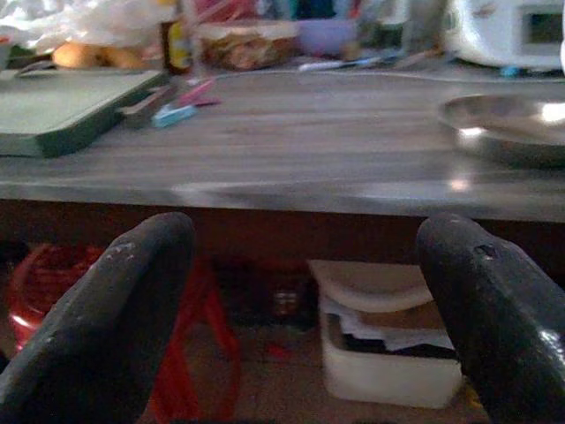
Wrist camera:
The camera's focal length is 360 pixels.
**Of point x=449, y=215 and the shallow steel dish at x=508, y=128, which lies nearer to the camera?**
point x=449, y=215

